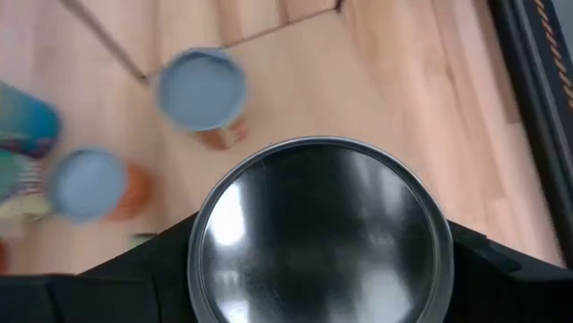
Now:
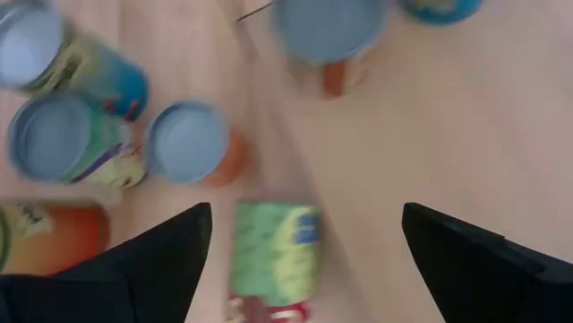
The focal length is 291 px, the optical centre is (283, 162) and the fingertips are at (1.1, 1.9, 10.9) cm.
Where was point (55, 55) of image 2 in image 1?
out of view
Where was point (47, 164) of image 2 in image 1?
out of view
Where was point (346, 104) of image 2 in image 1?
[230, 155]
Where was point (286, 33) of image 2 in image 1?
[174, 103]
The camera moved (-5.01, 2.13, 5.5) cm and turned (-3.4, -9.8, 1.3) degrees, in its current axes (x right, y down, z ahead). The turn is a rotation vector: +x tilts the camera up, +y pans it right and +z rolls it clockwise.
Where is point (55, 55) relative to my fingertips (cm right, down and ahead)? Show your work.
In image 1: out of view, so can't triangulate
Depth ≈ 19.5 cm
Right of the camera ≈ -15.5 cm
Down from the camera ≈ -7.3 cm
From the fingertips = (right, down, depth) − fingertips = (-15.5, -7.3, 19.5) − (1.1, 1.9, 10.9) = (-16.6, -9.2, 8.6) cm
Between the fingers? no
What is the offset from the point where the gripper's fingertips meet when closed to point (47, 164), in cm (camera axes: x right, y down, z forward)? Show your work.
In image 1: out of view, so can't triangulate
Depth ≈ 20.6 cm
Right of the camera ≈ -16.9 cm
Down from the camera ≈ 0.1 cm
From the fingertips = (right, down, depth) − fingertips = (-16.9, 0.1, 20.6) − (1.1, 1.9, 10.9) = (-18.0, -1.8, 9.7) cm
Between the fingers? no
